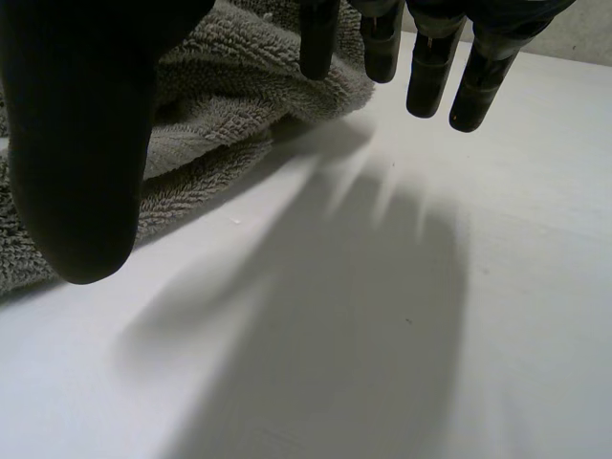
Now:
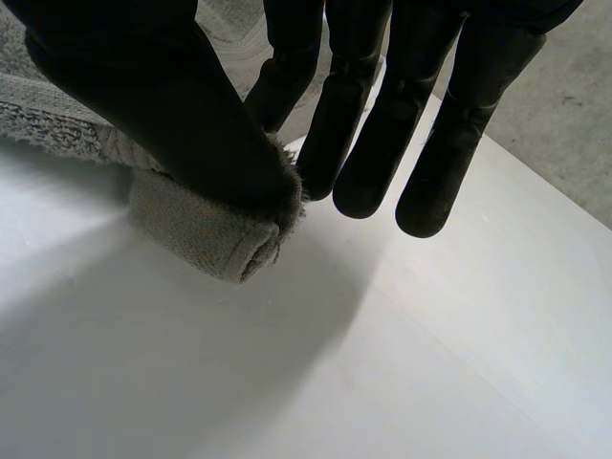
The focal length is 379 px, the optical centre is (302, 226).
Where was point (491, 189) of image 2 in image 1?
[594, 104]
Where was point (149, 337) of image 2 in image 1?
[487, 340]
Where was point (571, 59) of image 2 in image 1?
out of view
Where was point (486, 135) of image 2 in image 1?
[542, 55]
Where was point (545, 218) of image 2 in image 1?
out of view
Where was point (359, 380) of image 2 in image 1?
out of view
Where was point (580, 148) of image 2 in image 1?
out of view
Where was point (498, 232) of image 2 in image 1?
out of view
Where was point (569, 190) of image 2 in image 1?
out of view
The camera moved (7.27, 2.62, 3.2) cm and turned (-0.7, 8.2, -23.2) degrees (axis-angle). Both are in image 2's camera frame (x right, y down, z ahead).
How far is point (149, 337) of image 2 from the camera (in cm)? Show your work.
Same point in image 1: (487, 340)
Lens distortion: small
Corrected for the turn = (487, 340) rotated by (0.7, -8.2, 23.2) degrees = (370, 380)
Shift in x = 370 - 149 = 221 px
Pixels from centre = 370 - 302 = 68 px
Depth = (focal length * move right - pixels from centre * move ahead) / shift = (379 * 7.27 - 68 * 3.2) / 221 = (2755.33 - 217.6) / 221 = 2537.73 / 221 = 11.5 cm
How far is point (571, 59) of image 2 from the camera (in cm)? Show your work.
Same point in image 1: out of view, so can't triangulate
Estimated depth ≈ 53.9 cm
